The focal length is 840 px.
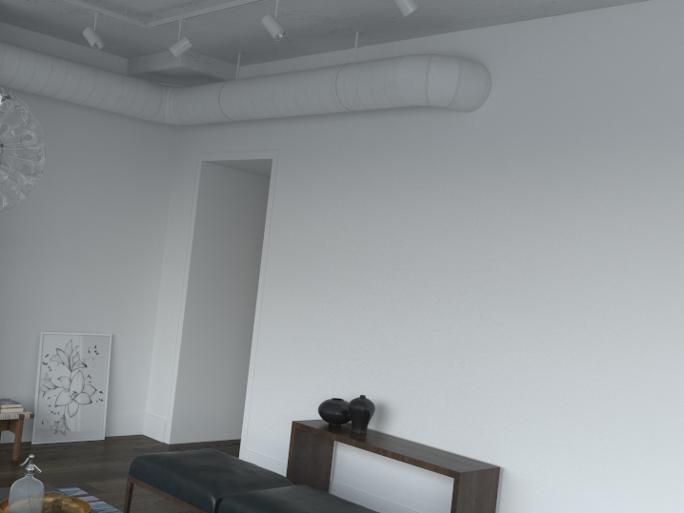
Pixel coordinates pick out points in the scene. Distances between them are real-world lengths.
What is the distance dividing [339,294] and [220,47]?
6.99 feet

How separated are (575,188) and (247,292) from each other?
375cm

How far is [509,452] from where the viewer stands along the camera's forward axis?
15.9 feet

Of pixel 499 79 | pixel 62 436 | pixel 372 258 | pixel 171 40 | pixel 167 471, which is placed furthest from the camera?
pixel 62 436

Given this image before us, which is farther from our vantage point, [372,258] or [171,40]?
[171,40]

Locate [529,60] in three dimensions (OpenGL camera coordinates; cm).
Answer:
(110, 115, -499)

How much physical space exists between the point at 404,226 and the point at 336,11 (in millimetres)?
1426

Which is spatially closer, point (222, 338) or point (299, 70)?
point (299, 70)

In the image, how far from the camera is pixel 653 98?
443 centimetres

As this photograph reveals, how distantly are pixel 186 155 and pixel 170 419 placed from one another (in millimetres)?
2293

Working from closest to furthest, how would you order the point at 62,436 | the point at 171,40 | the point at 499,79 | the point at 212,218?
the point at 499,79
the point at 171,40
the point at 62,436
the point at 212,218

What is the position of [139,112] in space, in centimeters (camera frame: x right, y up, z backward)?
(-163, 116, -676)

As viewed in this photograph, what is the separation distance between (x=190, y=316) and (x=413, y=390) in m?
2.61

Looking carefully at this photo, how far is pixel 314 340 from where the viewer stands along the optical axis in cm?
604

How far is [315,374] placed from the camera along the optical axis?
19.7 ft

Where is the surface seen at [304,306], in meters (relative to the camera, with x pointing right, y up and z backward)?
(-0.27, -0.37, -6.15)

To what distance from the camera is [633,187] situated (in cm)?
447

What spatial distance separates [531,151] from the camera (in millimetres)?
4921

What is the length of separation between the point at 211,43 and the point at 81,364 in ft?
9.27

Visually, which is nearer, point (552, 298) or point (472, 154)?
point (552, 298)

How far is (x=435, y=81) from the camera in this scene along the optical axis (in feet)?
16.5

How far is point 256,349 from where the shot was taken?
255 inches

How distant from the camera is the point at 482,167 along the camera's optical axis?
5.16 metres
